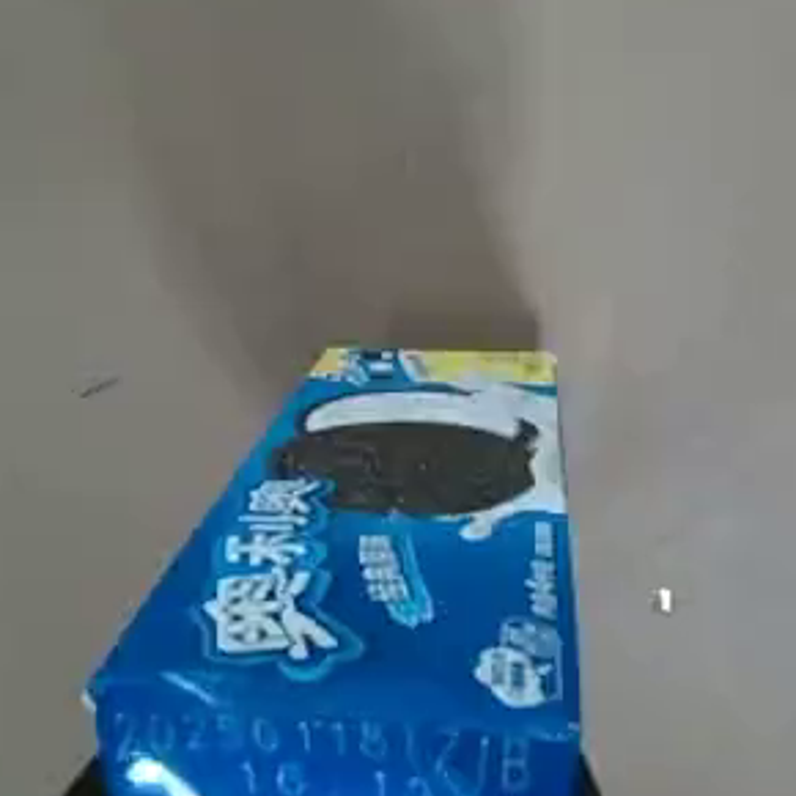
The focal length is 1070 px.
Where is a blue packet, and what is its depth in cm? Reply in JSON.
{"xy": [333, 704], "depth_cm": 11.0}
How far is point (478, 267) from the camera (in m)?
0.283
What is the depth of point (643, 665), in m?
0.320
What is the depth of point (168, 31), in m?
0.268
